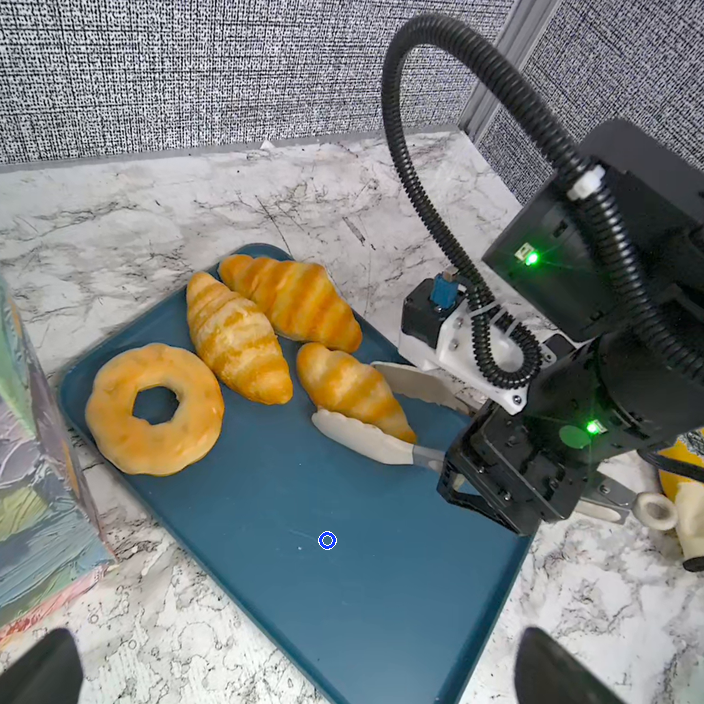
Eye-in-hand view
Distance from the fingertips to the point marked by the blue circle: 27.8 cm.
